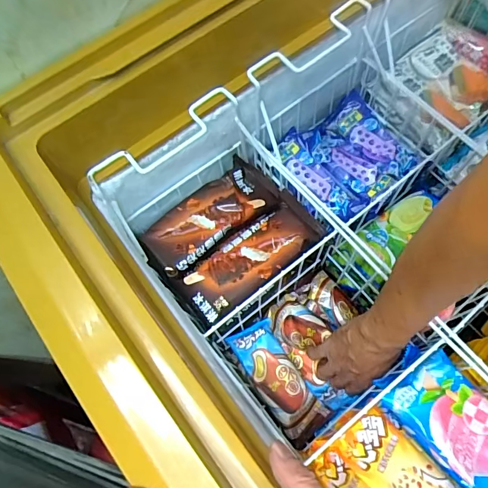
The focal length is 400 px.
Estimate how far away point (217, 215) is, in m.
0.541
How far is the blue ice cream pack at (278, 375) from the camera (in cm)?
59.5
